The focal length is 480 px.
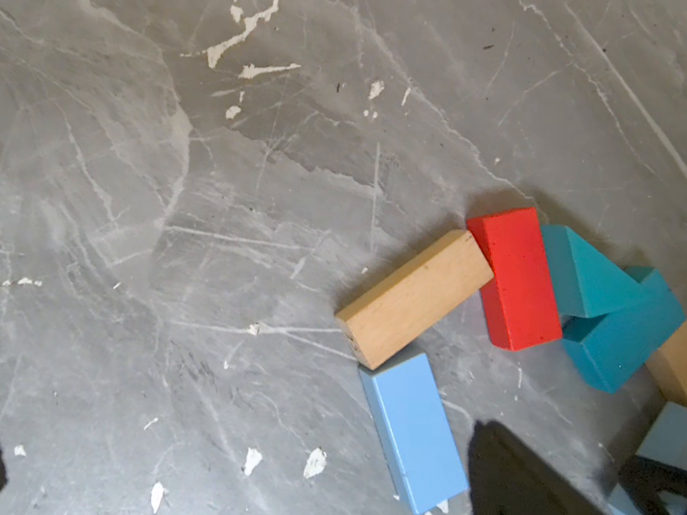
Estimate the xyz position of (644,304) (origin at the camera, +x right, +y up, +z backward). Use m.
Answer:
(0.144, -0.018, -0.291)

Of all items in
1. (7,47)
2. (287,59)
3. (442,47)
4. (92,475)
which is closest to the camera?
(7,47)

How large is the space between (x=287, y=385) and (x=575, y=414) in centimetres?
15.6

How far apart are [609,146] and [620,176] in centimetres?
1.6

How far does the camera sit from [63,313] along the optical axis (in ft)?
0.614

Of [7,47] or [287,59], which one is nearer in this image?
[7,47]

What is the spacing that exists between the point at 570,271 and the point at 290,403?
142 millimetres

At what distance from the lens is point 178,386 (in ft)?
0.686

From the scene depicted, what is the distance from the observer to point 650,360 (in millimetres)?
308

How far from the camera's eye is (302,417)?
9.21 inches

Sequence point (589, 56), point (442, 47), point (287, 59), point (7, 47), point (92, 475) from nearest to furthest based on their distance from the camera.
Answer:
1. point (7, 47)
2. point (92, 475)
3. point (287, 59)
4. point (442, 47)
5. point (589, 56)

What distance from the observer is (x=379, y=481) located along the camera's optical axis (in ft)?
0.825

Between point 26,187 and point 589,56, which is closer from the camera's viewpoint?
point 26,187

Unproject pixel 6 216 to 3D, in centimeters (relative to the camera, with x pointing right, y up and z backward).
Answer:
(-14.1, 1.5, -17.5)

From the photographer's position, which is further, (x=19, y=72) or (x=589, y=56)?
(x=589, y=56)

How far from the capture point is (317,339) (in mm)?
236

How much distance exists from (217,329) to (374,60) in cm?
14.6

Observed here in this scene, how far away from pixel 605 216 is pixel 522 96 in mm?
77

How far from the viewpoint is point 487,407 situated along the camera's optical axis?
0.900ft

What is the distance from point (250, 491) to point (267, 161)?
0.138 meters

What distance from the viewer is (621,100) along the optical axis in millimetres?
305

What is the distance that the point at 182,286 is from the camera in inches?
8.17

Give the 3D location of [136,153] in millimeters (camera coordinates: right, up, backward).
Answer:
(-92, 43, -196)
